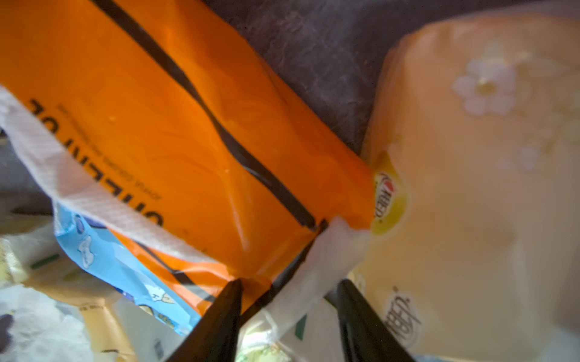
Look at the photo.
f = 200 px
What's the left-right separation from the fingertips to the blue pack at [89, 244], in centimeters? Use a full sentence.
Seen from the wrist camera, the blue pack at [89, 244] is offset from the fingertips by 13.2 cm left.
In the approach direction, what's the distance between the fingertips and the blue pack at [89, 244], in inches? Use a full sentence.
The blue pack at [89, 244] lies ahead of the gripper tips, along the gripper axis, by 1.5 in.
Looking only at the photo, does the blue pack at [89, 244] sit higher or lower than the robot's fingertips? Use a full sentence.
The blue pack at [89, 244] is higher in the photo.
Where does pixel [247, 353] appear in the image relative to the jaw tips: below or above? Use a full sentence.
In the image, pixel [247, 353] is below the jaw tips.
